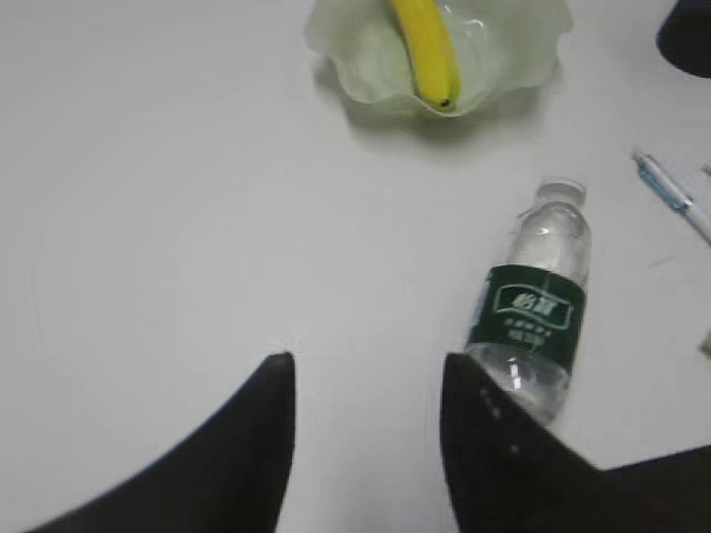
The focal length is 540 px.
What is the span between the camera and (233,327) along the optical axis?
1.198 feet

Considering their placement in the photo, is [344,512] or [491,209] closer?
[344,512]

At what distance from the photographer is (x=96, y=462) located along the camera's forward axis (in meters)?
0.325

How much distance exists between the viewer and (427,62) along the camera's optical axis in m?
0.423

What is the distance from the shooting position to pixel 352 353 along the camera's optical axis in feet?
1.170

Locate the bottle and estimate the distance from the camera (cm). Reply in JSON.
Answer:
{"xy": [531, 312], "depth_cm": 31.3}

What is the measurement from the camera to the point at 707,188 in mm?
421

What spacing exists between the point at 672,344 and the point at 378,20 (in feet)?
1.167

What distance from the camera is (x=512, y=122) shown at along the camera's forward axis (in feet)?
1.485

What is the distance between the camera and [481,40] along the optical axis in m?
0.497

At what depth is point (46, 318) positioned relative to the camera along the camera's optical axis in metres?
0.368

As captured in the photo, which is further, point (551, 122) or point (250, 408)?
point (551, 122)

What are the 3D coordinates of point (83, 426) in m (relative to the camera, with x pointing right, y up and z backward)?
(-0.165, -0.109, -0.334)

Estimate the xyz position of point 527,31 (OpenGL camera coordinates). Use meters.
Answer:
(0.145, 0.181, -0.465)

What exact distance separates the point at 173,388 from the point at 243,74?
0.900 ft

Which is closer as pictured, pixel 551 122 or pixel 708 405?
pixel 708 405

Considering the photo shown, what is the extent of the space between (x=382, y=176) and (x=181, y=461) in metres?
0.363

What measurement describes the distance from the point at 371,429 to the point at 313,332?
0.237 ft
